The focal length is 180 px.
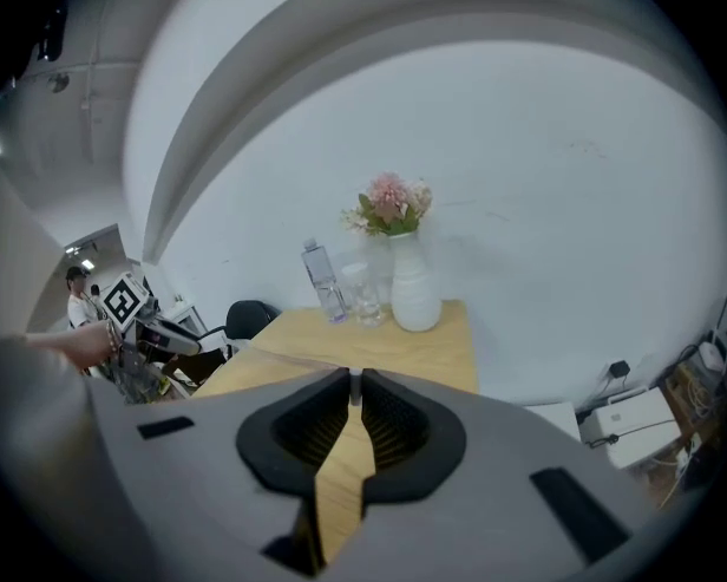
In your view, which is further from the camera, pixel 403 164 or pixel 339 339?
pixel 339 339

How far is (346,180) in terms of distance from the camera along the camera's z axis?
1.216ft

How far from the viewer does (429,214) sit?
1.139 ft

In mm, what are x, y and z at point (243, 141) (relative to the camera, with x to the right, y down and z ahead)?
(-385, -481, 396)

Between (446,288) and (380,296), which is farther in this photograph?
(380,296)

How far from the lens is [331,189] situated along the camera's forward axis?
0.393m

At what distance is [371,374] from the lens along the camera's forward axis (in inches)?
3.91

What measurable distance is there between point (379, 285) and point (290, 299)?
0.355 meters

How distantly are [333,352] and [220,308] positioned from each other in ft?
3.470

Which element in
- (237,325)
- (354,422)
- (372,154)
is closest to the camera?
(354,422)

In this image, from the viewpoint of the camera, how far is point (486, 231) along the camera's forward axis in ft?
1.044

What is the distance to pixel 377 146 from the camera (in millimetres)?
314

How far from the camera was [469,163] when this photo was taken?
0.271m

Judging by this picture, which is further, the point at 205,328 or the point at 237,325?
the point at 205,328

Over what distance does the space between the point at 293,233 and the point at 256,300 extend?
38.6cm

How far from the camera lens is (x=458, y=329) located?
0.327 meters

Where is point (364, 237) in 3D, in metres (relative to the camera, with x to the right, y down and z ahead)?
(0.002, -0.130, 0.424)

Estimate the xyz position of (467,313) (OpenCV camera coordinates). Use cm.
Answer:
(26.4, 5.8, 41.3)

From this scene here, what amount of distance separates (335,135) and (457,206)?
1.037ft

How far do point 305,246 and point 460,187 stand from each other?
14.33 inches

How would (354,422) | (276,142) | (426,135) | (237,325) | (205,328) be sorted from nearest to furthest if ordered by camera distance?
1. (354,422)
2. (426,135)
3. (276,142)
4. (237,325)
5. (205,328)

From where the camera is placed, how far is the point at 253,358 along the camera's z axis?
421 millimetres

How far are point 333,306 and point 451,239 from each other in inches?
12.74
